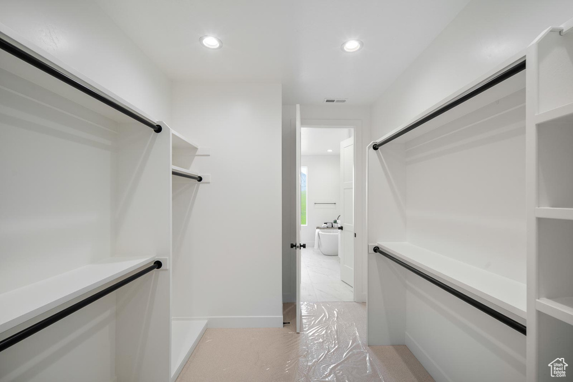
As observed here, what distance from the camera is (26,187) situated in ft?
3.26

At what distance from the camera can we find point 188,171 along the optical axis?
201cm

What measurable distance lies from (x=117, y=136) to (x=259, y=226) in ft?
4.49

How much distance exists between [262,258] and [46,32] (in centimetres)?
208

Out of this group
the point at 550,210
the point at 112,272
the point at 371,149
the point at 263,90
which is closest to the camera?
the point at 550,210

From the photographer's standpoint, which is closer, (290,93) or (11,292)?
(11,292)

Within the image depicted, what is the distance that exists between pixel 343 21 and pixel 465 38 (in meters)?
0.74

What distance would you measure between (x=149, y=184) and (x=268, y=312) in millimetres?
1664

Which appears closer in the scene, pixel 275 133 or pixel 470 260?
pixel 470 260

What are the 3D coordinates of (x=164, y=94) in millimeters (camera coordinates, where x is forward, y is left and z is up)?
(2170, 1157, 916)

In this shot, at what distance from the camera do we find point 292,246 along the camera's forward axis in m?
2.19

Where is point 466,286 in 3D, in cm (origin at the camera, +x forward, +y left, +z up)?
(100, -79, -42)

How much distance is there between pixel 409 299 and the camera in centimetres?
195

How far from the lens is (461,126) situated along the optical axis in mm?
1380

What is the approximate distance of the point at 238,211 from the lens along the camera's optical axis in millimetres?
2314

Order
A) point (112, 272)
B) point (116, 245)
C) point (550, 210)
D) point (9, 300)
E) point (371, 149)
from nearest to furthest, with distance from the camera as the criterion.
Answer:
point (550, 210)
point (9, 300)
point (112, 272)
point (116, 245)
point (371, 149)

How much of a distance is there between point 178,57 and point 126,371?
2348mm

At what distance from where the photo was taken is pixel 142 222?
1493 millimetres

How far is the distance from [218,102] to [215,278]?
5.83ft

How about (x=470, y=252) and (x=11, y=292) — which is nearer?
(x=11, y=292)

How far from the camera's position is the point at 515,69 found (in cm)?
75

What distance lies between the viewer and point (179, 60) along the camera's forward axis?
1961mm

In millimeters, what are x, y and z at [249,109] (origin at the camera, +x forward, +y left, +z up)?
(2332, 378, 831)
